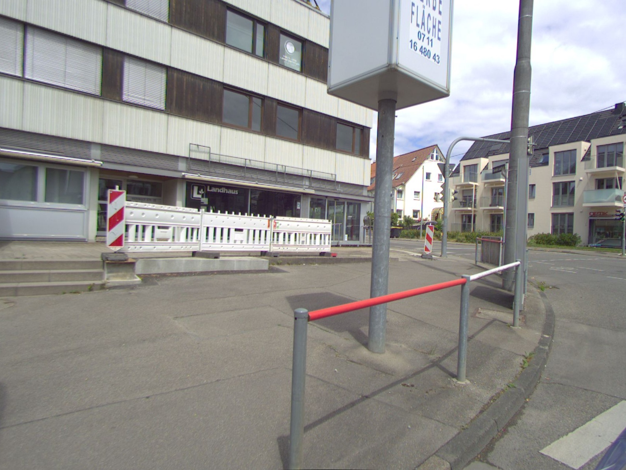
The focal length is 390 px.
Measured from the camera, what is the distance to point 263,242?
10.9m

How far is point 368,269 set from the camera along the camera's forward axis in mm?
10687

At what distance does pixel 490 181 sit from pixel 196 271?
39.4 meters

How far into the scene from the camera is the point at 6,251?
817cm

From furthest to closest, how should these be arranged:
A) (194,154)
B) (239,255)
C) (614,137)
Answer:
(614,137), (194,154), (239,255)

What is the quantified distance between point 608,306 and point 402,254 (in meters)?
8.09

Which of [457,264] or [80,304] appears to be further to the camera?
[457,264]

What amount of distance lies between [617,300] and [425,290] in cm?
399

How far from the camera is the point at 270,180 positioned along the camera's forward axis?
1669cm

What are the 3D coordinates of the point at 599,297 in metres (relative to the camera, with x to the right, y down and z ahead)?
(6.24, 1.31, 8.19)

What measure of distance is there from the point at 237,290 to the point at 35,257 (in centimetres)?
370

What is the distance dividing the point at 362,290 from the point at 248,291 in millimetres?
2185

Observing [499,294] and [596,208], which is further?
[596,208]

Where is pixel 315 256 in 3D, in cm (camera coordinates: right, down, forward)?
(10, 61, 1150)

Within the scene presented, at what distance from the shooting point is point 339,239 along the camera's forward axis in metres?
19.5

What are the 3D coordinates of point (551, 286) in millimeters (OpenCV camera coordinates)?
(6084, 1252, 9669)

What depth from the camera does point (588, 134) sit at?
34740 millimetres

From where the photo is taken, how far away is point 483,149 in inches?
1776

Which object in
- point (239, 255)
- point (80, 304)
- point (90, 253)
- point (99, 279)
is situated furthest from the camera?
point (239, 255)

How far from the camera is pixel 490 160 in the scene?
42.6 meters

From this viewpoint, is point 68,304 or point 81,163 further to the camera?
point 81,163

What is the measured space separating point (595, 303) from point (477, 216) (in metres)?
37.2

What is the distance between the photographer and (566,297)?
8174 mm
